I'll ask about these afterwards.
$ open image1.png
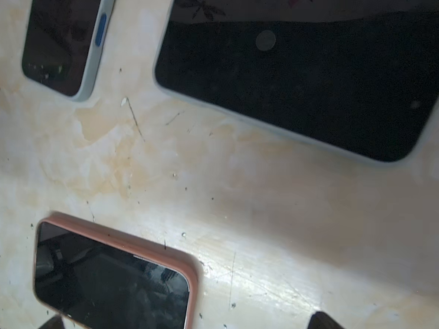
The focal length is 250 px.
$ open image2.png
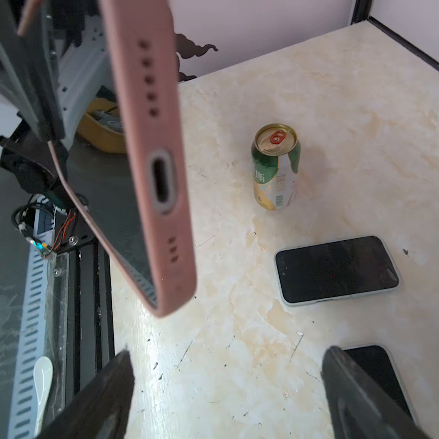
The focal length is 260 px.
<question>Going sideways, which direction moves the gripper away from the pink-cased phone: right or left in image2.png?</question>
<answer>right</answer>
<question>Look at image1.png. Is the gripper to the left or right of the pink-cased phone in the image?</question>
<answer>right</answer>
